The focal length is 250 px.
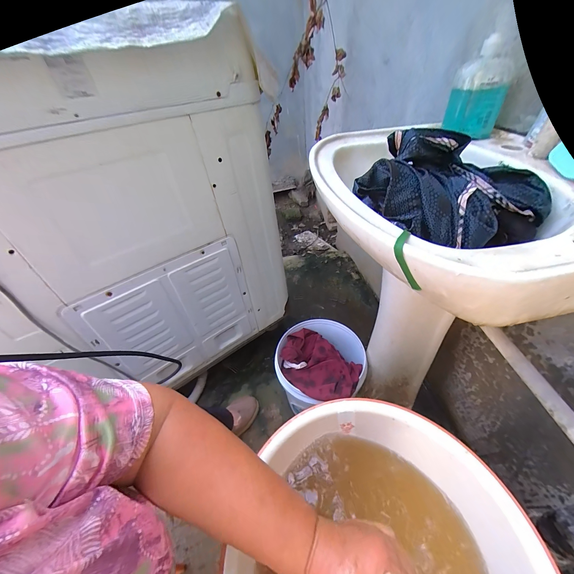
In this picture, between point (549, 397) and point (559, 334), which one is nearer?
point (549, 397)

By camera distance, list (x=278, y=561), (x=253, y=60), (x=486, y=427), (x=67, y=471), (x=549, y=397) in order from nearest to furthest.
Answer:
(x=67, y=471) < (x=278, y=561) < (x=549, y=397) < (x=253, y=60) < (x=486, y=427)

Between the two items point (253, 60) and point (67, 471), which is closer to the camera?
point (67, 471)

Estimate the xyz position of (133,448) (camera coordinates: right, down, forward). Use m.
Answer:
(-0.136, 0.143, 0.225)

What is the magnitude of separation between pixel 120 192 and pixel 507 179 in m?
0.676

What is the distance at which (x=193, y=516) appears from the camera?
24.1 cm

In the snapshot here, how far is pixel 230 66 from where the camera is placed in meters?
0.487

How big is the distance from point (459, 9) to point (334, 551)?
93.8 cm

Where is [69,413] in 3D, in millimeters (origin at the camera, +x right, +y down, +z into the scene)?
(-164, 95, 191)

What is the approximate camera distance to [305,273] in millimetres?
1437

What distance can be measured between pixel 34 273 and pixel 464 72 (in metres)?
0.846

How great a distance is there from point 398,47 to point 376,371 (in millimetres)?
935

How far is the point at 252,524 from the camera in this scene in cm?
23.3

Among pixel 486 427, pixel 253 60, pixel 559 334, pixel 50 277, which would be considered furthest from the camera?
pixel 486 427

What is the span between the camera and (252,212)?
78.6 centimetres

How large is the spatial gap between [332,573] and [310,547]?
2.4cm

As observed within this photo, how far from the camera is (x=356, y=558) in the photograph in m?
0.218

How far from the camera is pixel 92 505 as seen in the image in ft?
0.607

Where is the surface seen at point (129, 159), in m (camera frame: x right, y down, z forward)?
(-0.304, -0.248, 0.491)

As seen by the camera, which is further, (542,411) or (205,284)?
(205,284)

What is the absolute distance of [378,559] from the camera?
0.217m

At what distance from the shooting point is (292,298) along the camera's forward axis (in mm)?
1280

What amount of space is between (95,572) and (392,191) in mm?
393
